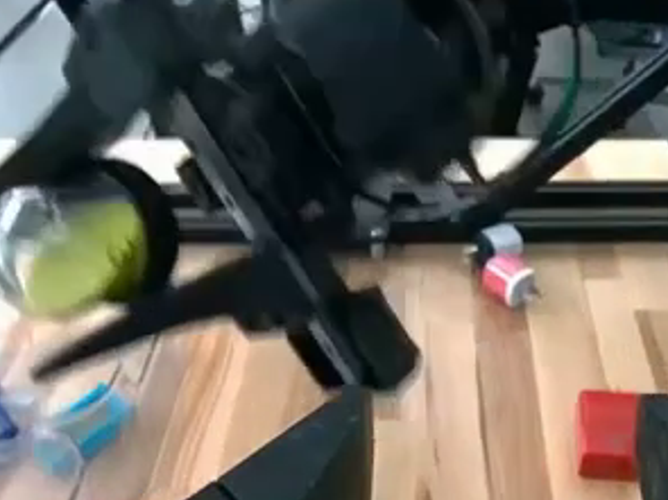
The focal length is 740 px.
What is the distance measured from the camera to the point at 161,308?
0.227 meters

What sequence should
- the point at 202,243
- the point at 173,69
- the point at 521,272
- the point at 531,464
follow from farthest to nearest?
1. the point at 202,243
2. the point at 521,272
3. the point at 531,464
4. the point at 173,69

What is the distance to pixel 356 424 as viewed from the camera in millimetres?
93

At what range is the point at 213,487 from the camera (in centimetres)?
7.6

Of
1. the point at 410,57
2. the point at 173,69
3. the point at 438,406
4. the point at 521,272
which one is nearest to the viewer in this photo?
the point at 410,57

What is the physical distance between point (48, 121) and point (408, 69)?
0.104m

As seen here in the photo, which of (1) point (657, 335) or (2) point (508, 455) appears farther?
(1) point (657, 335)

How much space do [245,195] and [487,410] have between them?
1.076 ft

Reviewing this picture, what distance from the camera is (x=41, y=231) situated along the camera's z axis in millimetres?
224

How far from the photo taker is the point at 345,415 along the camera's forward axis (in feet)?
0.316

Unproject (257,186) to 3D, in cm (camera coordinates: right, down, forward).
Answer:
(-2.3, -1.9, 23.9)

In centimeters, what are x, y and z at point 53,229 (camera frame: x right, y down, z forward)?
(-8.0, -0.5, 22.6)

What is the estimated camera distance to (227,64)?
0.769 ft

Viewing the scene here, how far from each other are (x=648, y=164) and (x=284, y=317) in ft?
2.081

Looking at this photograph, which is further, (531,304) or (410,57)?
(531,304)

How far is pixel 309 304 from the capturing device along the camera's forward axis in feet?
0.760

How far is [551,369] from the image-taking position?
0.532 meters

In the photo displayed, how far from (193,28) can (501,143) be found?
623mm

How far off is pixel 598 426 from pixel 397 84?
1.105 ft

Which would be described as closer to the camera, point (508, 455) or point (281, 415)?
point (508, 455)

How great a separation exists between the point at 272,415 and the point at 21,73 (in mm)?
2879

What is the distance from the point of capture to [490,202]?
659 millimetres

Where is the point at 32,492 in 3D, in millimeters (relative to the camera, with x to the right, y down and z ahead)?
(-195, 159, 497)
